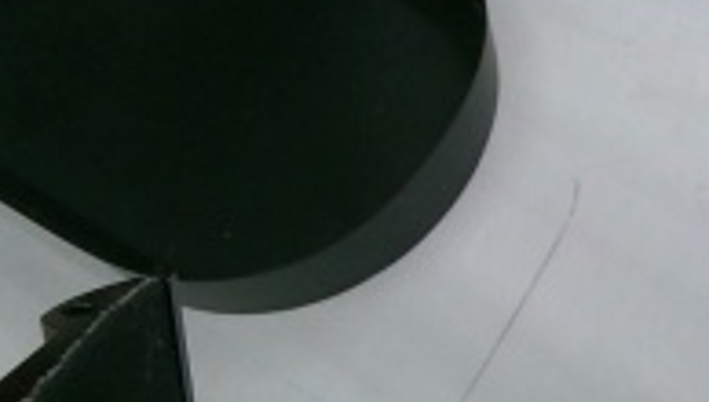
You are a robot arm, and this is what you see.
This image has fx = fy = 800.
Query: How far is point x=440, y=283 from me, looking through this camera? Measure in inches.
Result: Point x=440, y=283 sits about 9.1 inches away.
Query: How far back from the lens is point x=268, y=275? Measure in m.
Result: The camera is 0.219 meters from point x=268, y=275.
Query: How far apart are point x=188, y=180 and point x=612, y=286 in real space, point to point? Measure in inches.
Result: Just about 5.6 inches.
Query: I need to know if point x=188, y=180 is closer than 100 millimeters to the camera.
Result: No
